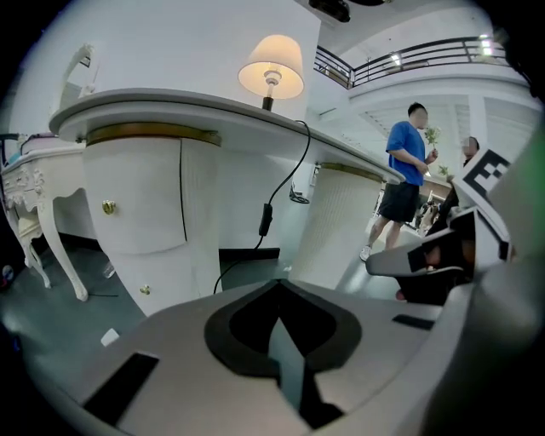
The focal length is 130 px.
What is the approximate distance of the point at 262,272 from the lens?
0.838 meters

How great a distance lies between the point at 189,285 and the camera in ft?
1.032

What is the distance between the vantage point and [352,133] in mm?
3464

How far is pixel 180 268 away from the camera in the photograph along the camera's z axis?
278 millimetres

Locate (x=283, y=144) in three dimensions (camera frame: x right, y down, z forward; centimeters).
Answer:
(2.3, -19.0, 30.6)

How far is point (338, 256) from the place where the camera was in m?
0.516

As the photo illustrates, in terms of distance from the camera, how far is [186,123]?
0.563ft

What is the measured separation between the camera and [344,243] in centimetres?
48.8

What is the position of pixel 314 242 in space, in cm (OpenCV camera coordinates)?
(17.5, 10.8, 54.0)

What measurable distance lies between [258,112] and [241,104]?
2.9 centimetres

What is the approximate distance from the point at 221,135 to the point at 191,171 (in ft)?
0.415

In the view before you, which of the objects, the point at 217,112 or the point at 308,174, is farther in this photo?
the point at 308,174

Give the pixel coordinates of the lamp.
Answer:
[270, 66]

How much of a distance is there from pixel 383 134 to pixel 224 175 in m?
4.470

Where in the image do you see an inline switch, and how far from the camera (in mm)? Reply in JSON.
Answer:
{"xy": [265, 218], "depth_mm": 232}

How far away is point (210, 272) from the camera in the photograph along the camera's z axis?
16.47 inches

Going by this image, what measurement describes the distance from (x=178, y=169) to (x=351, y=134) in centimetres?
524.2

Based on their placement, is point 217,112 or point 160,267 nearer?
point 217,112
